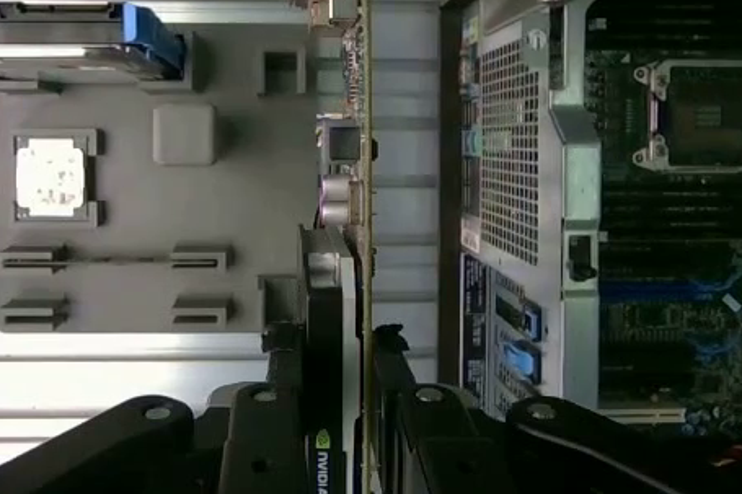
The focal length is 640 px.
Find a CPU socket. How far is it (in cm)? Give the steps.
Position in the image: (706, 106)
Opposite edges: (705, 61), (705, 172)
Apparent size = 172 - 61 = 111 px
True size: about 7.4 cm
Distance from the camera = focal length * true size / apparent size = 640 * 7.4 / 111 = 42.7 cm
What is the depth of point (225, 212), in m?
0.430
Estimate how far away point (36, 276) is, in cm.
42.5
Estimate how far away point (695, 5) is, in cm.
42.0
